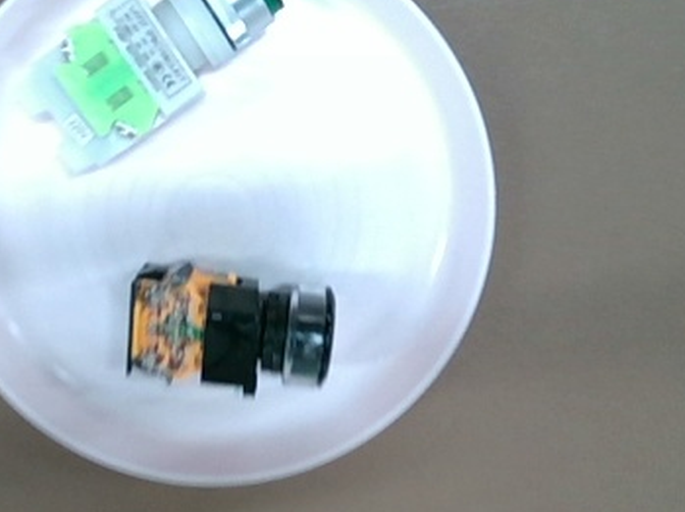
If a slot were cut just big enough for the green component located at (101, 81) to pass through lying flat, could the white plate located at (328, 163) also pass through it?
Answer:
No
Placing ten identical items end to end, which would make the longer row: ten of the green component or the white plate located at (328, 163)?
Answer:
The white plate
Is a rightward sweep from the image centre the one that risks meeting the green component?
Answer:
No
